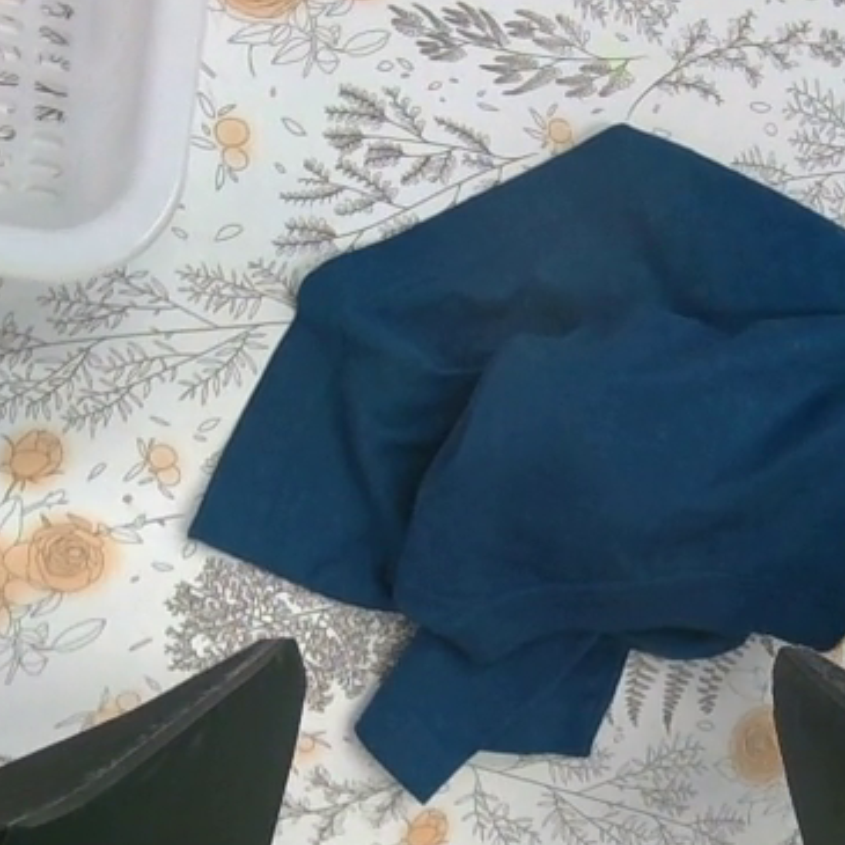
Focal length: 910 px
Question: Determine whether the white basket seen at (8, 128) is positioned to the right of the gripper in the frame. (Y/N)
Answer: N

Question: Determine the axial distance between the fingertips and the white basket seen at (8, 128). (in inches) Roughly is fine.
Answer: 10 inches

